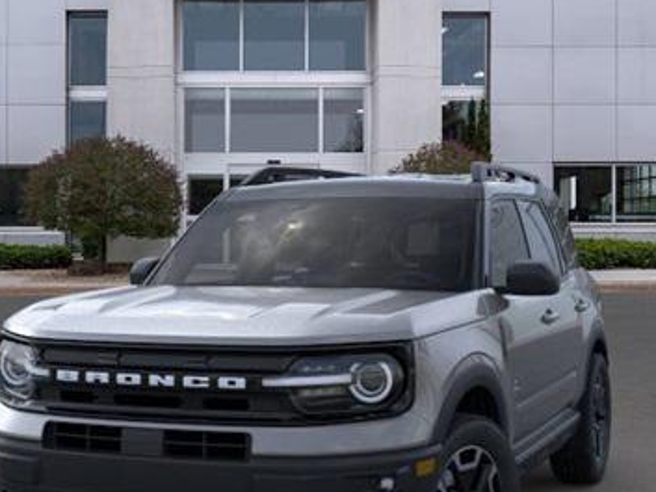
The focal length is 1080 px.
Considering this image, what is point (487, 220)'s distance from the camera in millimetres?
5072

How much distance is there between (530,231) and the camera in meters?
5.89

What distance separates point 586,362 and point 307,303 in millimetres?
2597

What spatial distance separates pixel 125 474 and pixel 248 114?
2480cm

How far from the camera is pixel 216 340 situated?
380cm

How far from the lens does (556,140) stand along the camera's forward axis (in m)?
29.5

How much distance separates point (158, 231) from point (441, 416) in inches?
836

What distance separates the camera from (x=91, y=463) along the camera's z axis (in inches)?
152

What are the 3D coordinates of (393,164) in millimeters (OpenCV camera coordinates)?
(1633, -2053, 27077)

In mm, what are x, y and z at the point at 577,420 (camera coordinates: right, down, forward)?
(1401, 983, 6066)

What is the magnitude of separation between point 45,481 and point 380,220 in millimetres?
2044

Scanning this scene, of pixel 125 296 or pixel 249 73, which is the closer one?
pixel 125 296

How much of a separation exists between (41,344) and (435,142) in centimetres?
2379

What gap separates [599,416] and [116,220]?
18.6 meters

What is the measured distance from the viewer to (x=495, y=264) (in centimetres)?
503

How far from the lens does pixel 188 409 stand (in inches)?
151

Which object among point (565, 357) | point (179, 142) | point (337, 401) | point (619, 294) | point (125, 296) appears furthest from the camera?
point (179, 142)

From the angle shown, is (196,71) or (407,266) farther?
(196,71)

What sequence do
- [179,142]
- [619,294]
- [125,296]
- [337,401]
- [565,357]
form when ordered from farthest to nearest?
[179,142]
[619,294]
[565,357]
[125,296]
[337,401]

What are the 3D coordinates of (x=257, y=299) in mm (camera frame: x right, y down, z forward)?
(-289, 220, 4421)

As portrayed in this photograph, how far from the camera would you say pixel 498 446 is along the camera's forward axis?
4.38 meters

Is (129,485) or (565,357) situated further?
(565,357)

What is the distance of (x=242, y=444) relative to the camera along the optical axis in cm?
374
